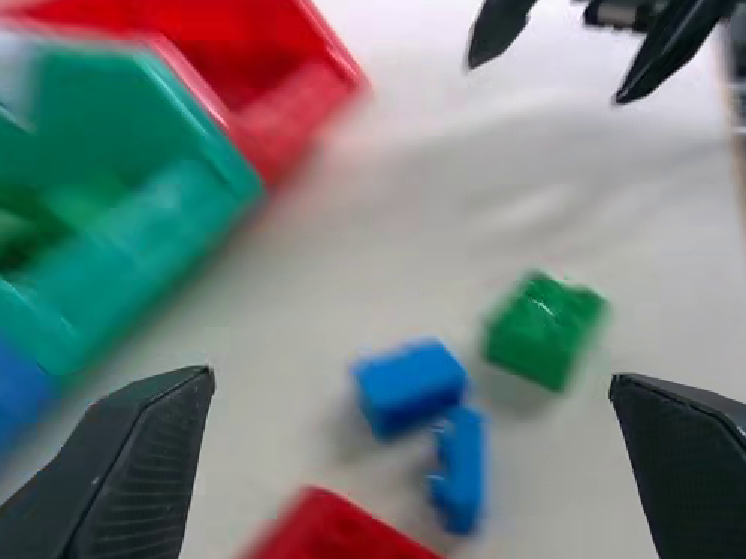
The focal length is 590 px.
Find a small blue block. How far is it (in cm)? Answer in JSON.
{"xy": [456, 492], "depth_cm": 15.4}
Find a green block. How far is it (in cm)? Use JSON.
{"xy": [540, 329], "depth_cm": 19.2}
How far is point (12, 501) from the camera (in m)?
0.06
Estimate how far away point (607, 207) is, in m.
0.27
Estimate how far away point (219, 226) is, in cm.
23.4
